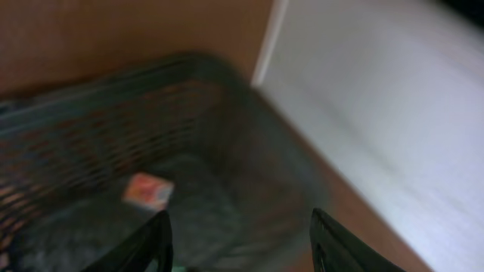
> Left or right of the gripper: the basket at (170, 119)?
Left, judging by the image.
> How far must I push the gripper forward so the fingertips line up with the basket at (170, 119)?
0.361m more.
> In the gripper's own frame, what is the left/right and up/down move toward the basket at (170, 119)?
The gripper should go 0.137m to the left and 0.104m down.
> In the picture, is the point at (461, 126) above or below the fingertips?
In the picture, the point at (461, 126) is above the fingertips.
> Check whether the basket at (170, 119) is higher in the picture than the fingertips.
Yes.
